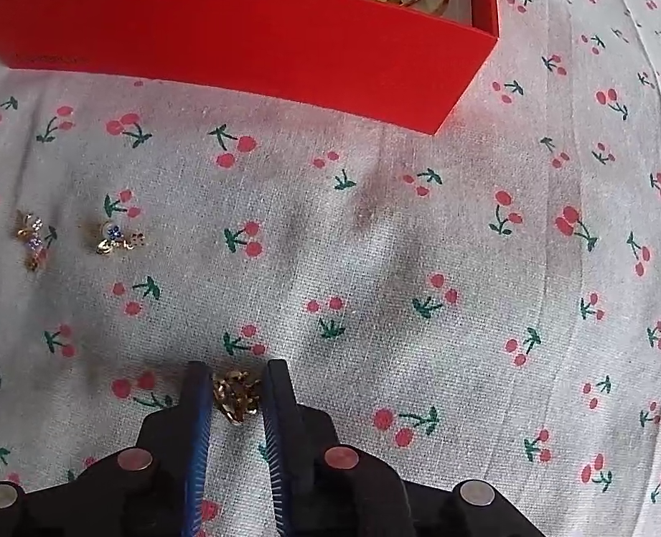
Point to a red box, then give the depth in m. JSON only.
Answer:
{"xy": [222, 37], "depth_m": 0.113}

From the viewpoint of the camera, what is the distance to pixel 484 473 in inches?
4.67

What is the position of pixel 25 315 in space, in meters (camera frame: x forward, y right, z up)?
(0.115, -0.095, -0.016)

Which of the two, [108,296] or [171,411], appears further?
[108,296]

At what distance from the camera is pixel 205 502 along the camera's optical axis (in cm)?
10.6

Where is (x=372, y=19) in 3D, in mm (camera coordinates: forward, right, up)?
(98, 13, 61)

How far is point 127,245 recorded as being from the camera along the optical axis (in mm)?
123

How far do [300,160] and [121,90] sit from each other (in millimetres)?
70

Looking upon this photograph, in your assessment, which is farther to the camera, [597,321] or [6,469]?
[597,321]

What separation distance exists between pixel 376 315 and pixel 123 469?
8.1 cm

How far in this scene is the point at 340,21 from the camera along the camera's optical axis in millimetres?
101

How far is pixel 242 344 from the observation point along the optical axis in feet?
0.400

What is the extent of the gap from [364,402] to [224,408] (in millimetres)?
39

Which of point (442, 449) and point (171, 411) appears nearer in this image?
point (171, 411)

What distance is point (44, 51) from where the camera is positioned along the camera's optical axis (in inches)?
4.83

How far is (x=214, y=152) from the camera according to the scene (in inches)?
5.20

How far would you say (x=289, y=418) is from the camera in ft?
0.306

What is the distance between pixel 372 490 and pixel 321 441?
0.019 meters
